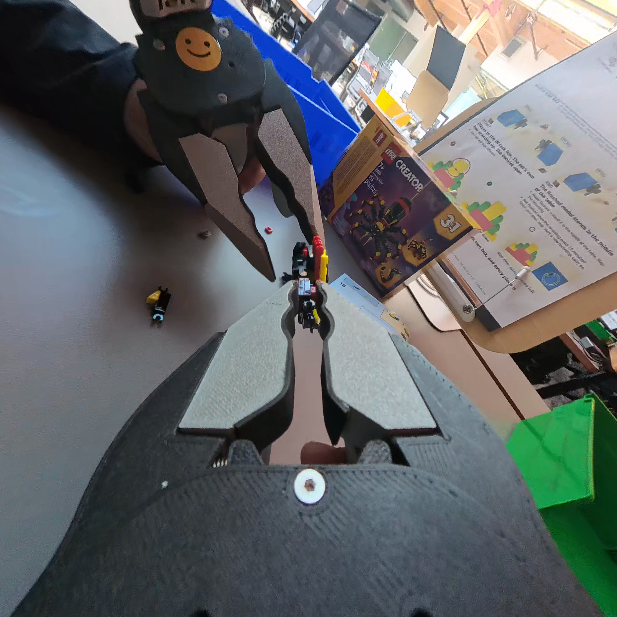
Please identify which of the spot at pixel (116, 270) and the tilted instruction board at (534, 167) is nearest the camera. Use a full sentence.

Comparing the spot at pixel (116, 270) and the tilted instruction board at (534, 167), the smaller distance from the camera belongs to the spot at pixel (116, 270).

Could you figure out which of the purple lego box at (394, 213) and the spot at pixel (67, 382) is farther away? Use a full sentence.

When the purple lego box at (394, 213) and the spot at pixel (67, 382) are compared by camera distance, the farther is the purple lego box at (394, 213).

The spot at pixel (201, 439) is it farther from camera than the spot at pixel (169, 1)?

no

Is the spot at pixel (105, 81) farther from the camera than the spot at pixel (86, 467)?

yes

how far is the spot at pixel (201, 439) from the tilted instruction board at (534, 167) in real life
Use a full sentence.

Measured in 3D, the distance from the tilted instruction board at (534, 167) to the spot at pixel (201, 439) is 49.7cm.

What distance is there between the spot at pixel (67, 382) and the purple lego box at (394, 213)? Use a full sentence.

The vector from the spot at pixel (67, 382) to the purple lego box at (394, 213) has a length of 35.4cm.

